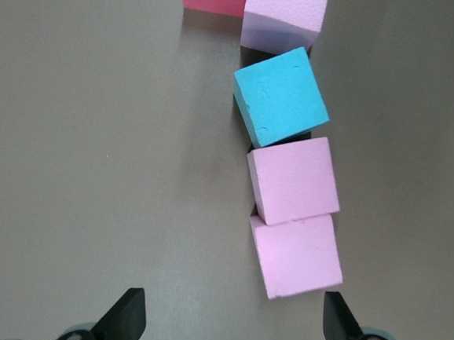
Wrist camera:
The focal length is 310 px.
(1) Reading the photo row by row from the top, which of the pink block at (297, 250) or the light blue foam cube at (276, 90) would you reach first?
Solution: The light blue foam cube
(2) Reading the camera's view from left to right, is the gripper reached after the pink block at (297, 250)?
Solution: No
